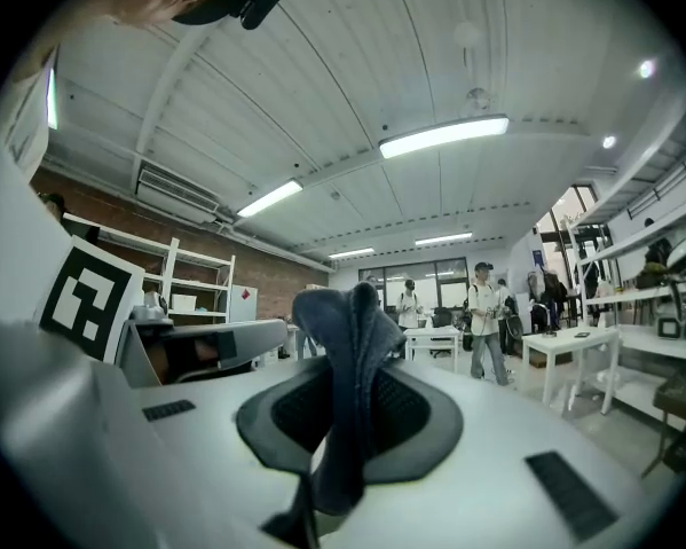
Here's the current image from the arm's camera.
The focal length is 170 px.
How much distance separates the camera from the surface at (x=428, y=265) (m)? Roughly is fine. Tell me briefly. The camera depth at the surface at (x=428, y=265) is 4.7 m.
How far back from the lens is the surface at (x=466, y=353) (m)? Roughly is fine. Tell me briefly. The surface at (x=466, y=353) sits 3.2 m from the camera.
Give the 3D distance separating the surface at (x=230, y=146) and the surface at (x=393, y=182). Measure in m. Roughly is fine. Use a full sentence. The 3D distance between the surface at (x=230, y=146) and the surface at (x=393, y=182) comes to 2.2 m.
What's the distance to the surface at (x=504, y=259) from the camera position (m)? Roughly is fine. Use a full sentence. The distance from the camera to the surface at (x=504, y=259) comes out to 3.6 m.
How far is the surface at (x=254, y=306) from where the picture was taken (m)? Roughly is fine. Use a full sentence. The range from the camera to the surface at (x=254, y=306) is 3.1 m.
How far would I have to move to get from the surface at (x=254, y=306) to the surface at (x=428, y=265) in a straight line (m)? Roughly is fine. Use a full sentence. The segment joining the surface at (x=254, y=306) and the surface at (x=428, y=265) has a length of 4.5 m.
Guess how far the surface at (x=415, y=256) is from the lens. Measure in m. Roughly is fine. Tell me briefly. The camera depth at the surface at (x=415, y=256) is 4.9 m.
